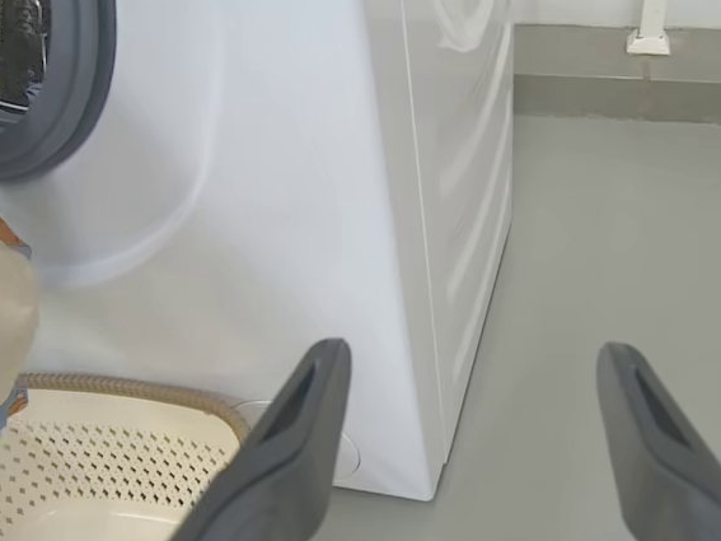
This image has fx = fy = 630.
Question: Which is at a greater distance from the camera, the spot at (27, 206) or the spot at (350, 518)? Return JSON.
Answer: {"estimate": "spot at (350, 518)"}

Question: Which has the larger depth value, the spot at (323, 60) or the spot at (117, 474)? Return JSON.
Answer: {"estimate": "spot at (117, 474)"}

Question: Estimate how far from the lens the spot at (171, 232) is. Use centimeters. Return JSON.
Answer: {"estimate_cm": 36.2}

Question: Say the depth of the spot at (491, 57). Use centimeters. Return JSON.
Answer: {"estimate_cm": 48.6}

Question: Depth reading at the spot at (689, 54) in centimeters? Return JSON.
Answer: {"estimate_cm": 87.3}

